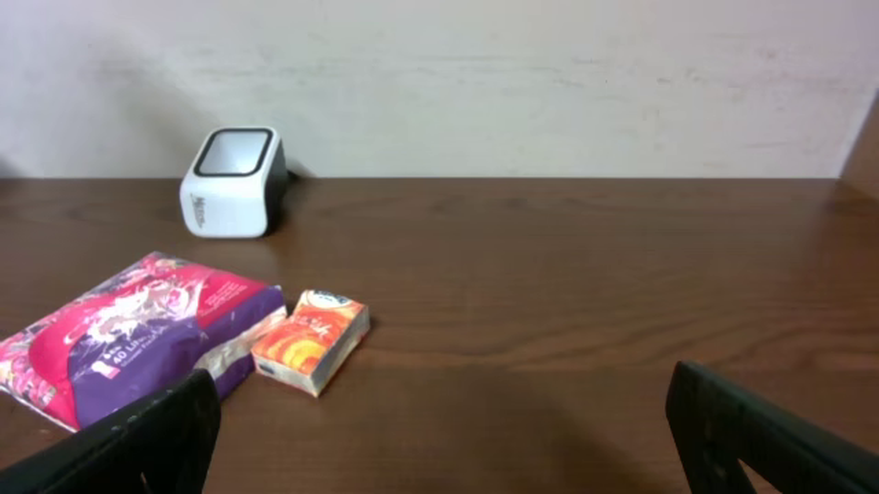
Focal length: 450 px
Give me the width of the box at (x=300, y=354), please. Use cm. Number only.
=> 4.8
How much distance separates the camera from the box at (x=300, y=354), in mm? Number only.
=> 291
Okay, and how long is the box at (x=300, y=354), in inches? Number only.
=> 2.8
